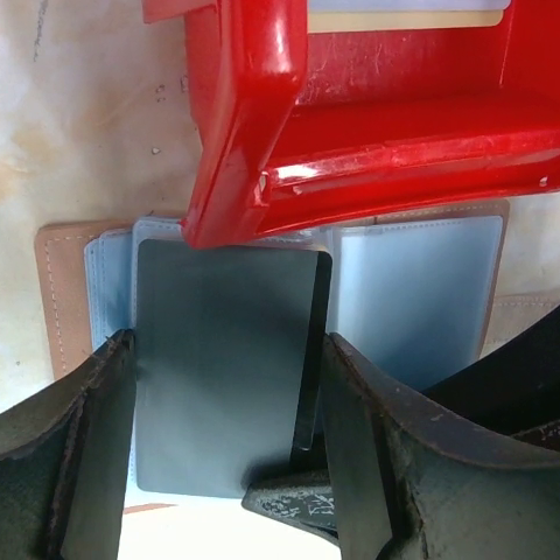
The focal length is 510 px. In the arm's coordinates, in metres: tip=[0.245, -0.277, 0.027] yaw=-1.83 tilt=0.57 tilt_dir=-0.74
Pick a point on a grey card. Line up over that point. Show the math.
Grey card: pixel (223, 350)
Where the gripper would land: (231, 345)
Error right in the picture ≈ -0.002 m
Error up in the picture ≈ 0.000 m
Picture right, in the arm's axes = (cos(yaw), sin(yaw)) = (cos(-1.83), sin(-1.83)) = (-0.256, -0.967)
Picture up, in the arm's axes = (-sin(yaw), cos(yaw)) = (0.967, -0.256)
Move = error right × picture right + error up × picture up = -0.002 × (-0.256, -0.967) + 0.000 × (0.967, -0.256) = (0.001, 0.002) m
Target = tip + move = (0.245, -0.277) + (0.001, 0.002) = (0.246, -0.275) m
Distance to move = √(0.001² + 0.002²) = 0.002 m
Already lined up (within 0.02 m)? 0.002 < 0.02, so yes
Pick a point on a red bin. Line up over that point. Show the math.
Red bin: pixel (242, 118)
Where the gripper would land: (231, 345)
Error right in the picture ≈ -0.016 m, after correcting for the viewing angle (in raw pixels, the point is right of the landing spot)
Error up in the picture ≈ 0.068 m
Picture right, in the arm's axes = (cos(yaw), sin(yaw)) = (cos(-1.83), sin(-1.83)) = (-0.256, -0.967)
Picture up, in the arm's axes = (-sin(yaw), cos(yaw)) = (0.967, -0.256)
Move = error right × picture right + error up × picture up = -0.016 × (-0.256, -0.967) + 0.068 × (0.967, -0.256) = (0.070, -0.002) m
Target = tip + move = (0.245, -0.277) + (0.070, -0.002) = (0.315, -0.279) m
Distance to move = √(0.070² + (-0.002)²) = 0.070 m
Already lined up (within 0.02 m)? 0.070 ≥ 0.02, so no
